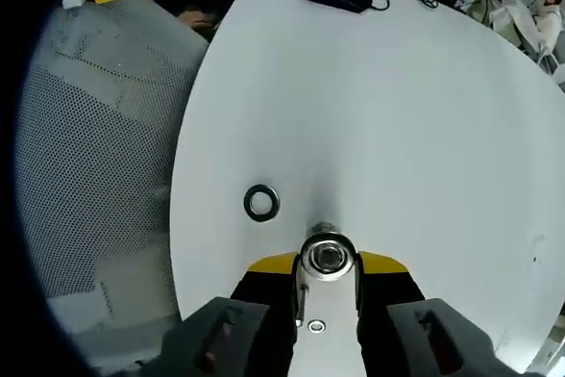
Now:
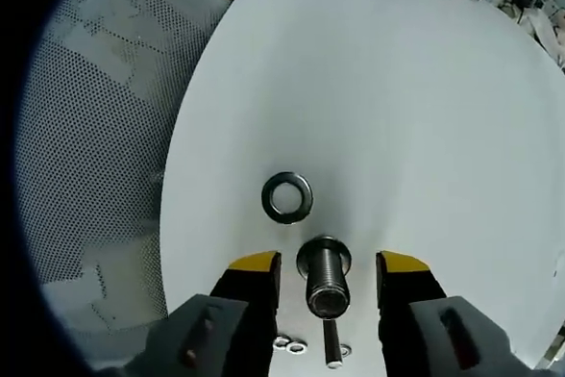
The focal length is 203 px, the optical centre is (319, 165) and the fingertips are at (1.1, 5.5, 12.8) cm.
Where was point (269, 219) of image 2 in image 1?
[251, 219]
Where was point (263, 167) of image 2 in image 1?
[249, 179]
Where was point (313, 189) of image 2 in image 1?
[280, 196]
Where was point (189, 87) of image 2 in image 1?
[185, 116]
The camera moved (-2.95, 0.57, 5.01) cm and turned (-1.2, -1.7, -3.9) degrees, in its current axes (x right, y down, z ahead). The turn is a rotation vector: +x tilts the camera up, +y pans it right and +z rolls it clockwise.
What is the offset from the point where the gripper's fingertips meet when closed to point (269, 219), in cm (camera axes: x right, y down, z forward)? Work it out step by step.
Match in image 1: (251, 219)
Lens distortion: too large to triangulate
Estimated depth ≈ 14.1 cm
Right of the camera ≈ -3.6 cm
Down from the camera ≈ 3.9 cm
Offset = (right, down, depth) − fingertips = (-3.6, 3.9, 14.1) − (1.1, 5.5, 12.8) = (-4.7, -1.6, 1.3) cm
Is that point where the fingertips would close? maybe
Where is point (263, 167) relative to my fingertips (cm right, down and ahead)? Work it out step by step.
Match in image 1: (249, 179)
Lens distortion: too large to triangulate
Estimated depth ≈ 14.5 cm
Right of the camera = (x − centre x) × depth / focal length = (263 − 319) × 14.5 / 203 = -4.0 cm
Down from the camera = (y − centre y) × depth / focal length = (167 − 165) × 14.5 / 203 = 0.1 cm
Offset = (right, down, depth) − fingertips = (-4.0, 0.1, 14.5) − (1.1, 5.5, 12.8) = (-5.1, -5.4, 1.7) cm
Is that point where the fingertips would close? no
